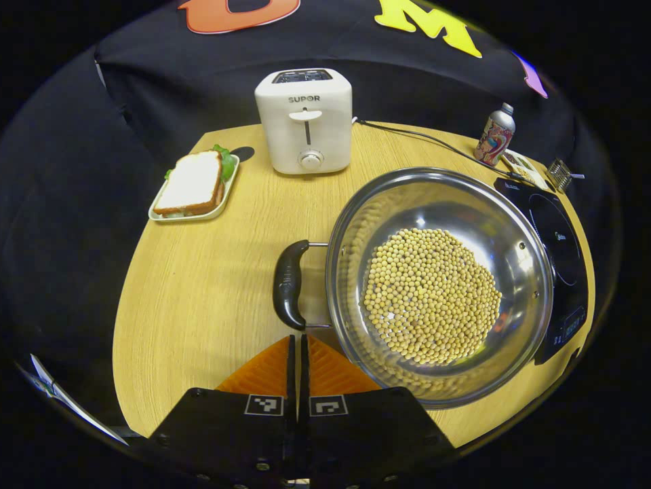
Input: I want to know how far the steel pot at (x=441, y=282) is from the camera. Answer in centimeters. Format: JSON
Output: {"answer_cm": 21.7}
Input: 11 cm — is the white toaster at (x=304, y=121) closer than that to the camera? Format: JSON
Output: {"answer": false}
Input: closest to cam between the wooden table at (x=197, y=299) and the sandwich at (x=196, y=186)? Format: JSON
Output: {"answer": "wooden table"}
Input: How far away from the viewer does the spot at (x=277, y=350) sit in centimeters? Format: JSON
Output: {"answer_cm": 11.7}
